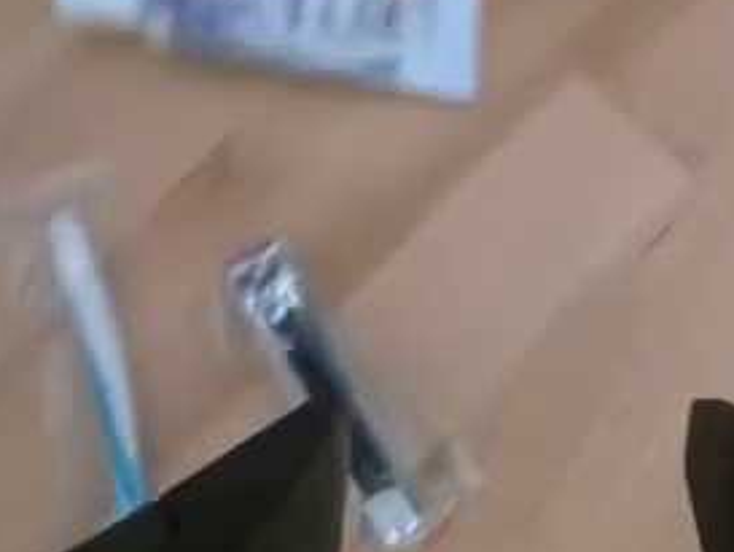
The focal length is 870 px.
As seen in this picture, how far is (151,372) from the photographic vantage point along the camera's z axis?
0.22 m

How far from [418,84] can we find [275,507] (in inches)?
6.48

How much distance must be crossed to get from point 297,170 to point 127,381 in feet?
0.22

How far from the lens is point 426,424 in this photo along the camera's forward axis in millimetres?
216

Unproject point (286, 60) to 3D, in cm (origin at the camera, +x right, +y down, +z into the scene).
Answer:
(-1.9, -5.4, 22.0)

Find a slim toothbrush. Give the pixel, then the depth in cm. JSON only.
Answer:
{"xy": [95, 362], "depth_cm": 21.8}

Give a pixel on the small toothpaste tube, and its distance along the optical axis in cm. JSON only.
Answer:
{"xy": [272, 14], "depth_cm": 21.7}

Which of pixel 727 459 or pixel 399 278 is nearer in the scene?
pixel 727 459

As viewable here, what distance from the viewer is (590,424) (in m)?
0.21

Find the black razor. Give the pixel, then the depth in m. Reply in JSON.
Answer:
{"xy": [310, 346], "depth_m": 0.218}

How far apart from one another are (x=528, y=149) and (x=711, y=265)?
5.7 centimetres

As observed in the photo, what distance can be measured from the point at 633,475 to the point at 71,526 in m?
0.14

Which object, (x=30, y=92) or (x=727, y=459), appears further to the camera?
(x=30, y=92)

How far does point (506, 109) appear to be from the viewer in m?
0.23

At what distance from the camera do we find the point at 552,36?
22.9 cm

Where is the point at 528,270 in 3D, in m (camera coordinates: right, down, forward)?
(0.042, -0.001, 0.220)

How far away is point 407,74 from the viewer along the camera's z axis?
0.733 feet

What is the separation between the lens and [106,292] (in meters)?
0.22

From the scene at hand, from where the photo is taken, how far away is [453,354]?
218mm
